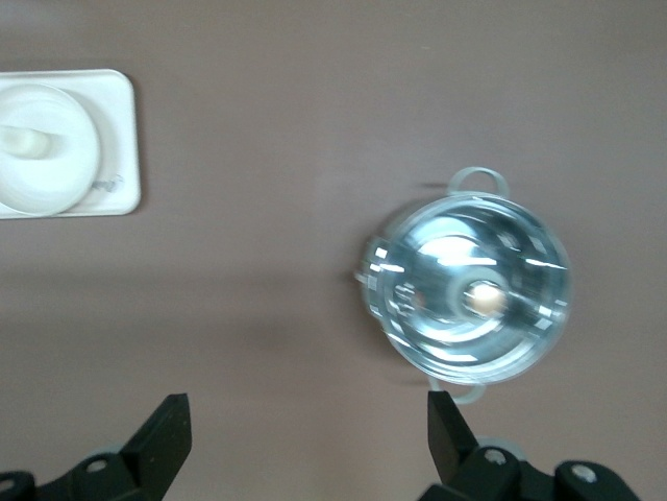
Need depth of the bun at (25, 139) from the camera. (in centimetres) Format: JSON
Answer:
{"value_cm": 59.8}
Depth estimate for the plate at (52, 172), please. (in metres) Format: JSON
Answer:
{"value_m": 0.631}
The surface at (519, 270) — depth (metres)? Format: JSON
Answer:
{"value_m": 0.569}
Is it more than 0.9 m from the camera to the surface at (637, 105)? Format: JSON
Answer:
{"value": false}
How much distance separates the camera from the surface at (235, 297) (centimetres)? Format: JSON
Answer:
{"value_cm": 64.7}
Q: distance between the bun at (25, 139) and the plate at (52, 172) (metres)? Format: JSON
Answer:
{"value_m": 0.057}
